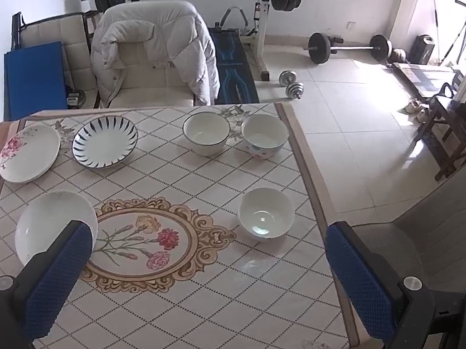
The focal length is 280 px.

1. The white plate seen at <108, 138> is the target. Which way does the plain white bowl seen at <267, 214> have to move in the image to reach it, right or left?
Left
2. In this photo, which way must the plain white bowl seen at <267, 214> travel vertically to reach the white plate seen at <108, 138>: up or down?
Up
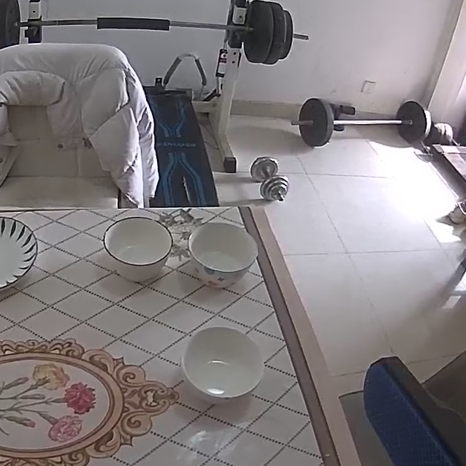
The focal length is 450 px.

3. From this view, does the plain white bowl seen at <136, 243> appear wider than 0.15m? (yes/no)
No
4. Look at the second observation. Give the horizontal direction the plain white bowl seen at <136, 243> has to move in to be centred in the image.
Right
